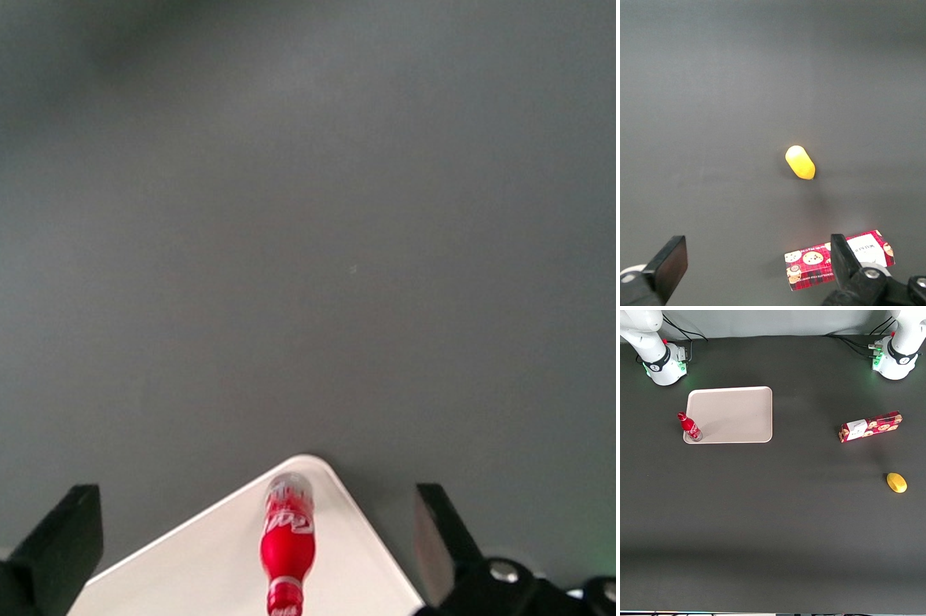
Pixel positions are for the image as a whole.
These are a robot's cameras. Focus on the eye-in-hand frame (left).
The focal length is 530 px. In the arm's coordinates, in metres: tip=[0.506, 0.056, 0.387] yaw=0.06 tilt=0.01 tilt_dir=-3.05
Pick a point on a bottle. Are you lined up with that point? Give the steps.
Bottle: pixel (286, 543)
Spot straight below the gripper: (282, 315)
Gap right in the picture ≈ 0.002 m
Gap up in the picture ≈ -0.175 m
Picture right, in the arm's axes = (cos(yaw), sin(yaw)) = (cos(0.06), sin(0.06)) = (0.998, 0.060)
Picture up, in the arm's axes = (-sin(yaw), cos(yaw)) = (-0.060, 0.998)
Move = gap right * picture right + gap up * picture up = 0.002 * (0.998, 0.060) + (-0.175) * (-0.060, 0.998) = (0.012, -0.175) m
Target = tip + move = (0.506, 0.056) + (0.012, -0.175) = (0.518, -0.119) m
Length of the move = sqrt(0.012^2 + (-0.175)^2) = 0.175 m
Lined up (within 0.02 m)? 0.175 >= 0.02, so no
